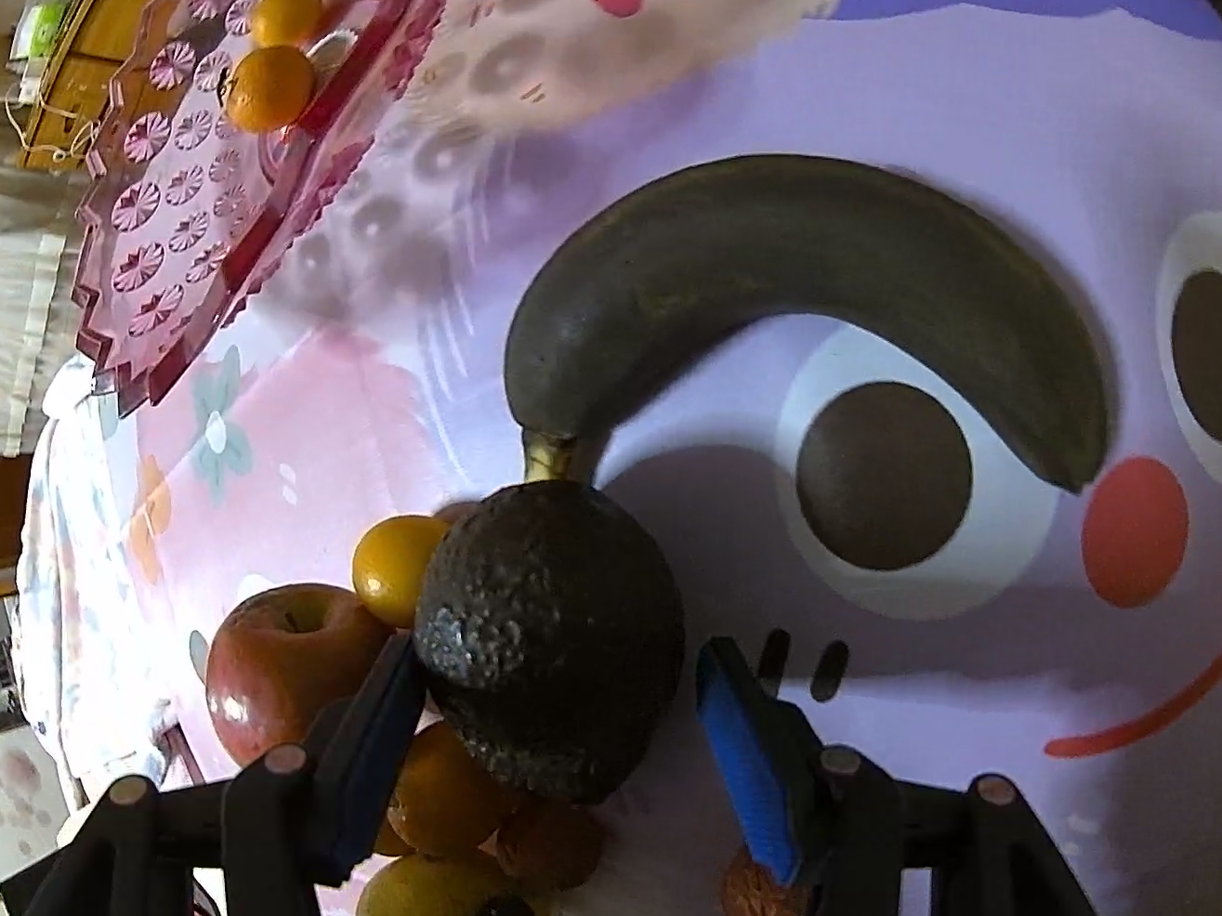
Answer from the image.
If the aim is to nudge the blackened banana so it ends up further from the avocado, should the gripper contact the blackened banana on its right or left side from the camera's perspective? Left
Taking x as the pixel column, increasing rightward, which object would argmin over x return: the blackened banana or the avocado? The avocado
